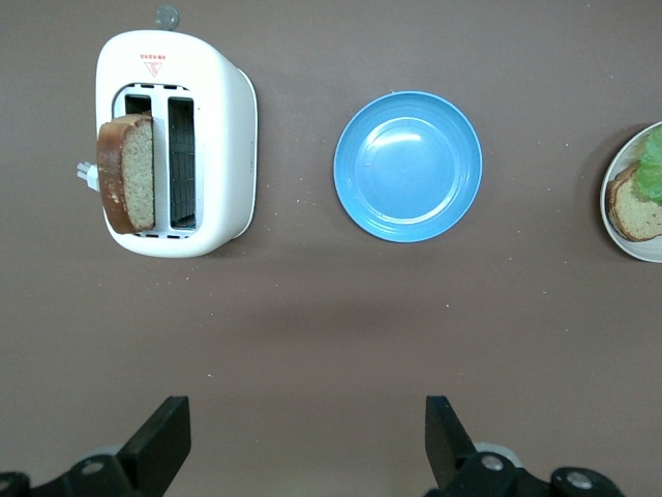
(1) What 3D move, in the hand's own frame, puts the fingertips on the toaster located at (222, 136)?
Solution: 10.1 cm to the left, then 15.7 cm up, then 24.7 cm forward.
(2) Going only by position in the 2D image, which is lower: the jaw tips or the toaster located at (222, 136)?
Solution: The jaw tips.
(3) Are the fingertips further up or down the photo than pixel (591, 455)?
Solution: Up.
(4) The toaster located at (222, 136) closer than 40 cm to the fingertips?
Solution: Yep.
